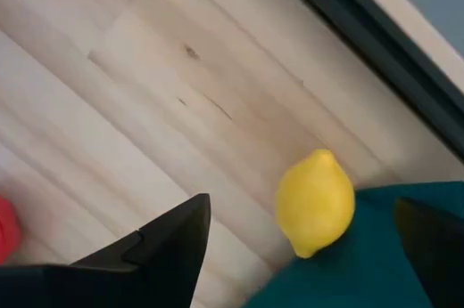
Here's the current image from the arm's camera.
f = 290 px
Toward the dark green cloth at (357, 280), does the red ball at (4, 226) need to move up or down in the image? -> down
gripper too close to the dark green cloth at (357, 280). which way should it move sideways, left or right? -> left
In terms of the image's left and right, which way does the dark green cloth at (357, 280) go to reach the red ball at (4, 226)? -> left
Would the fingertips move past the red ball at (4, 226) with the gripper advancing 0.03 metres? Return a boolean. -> False
